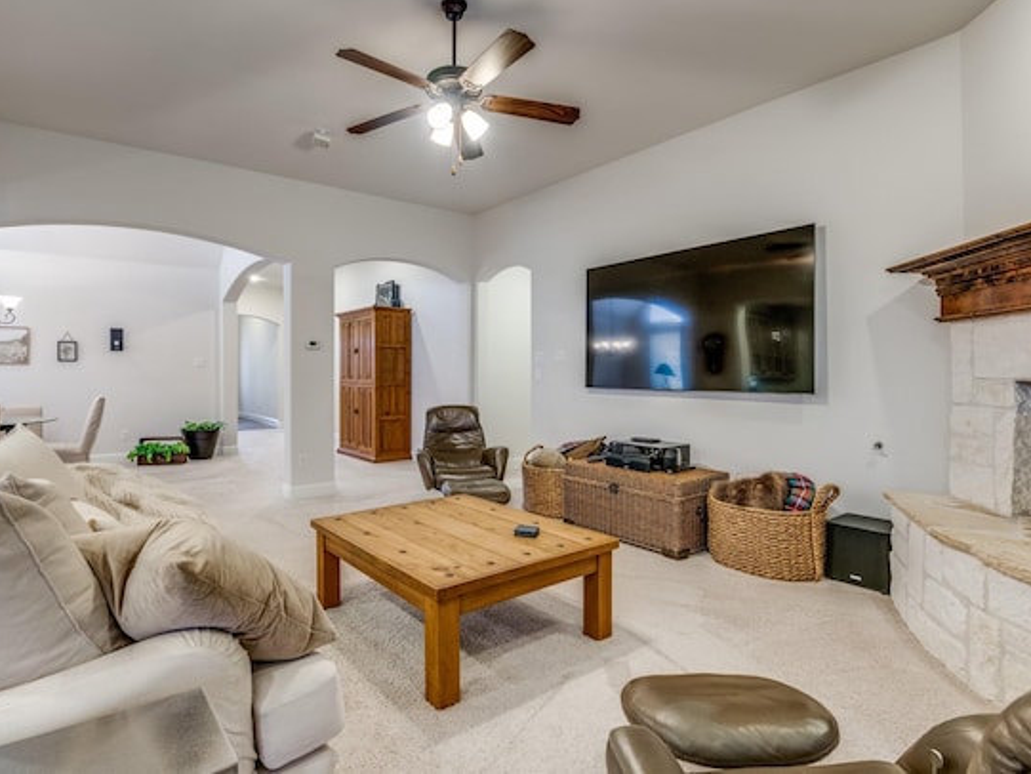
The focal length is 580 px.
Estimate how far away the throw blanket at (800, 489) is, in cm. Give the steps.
Opposite edges: (797, 472), (797, 511)
Actual span ≈ 23.0 cm
Span in the image = 511 − 472 = 39 px
Depth = focal length × actual span ÷ span in the image = 580 × 23.0 ÷ 39 = 342.1 cm
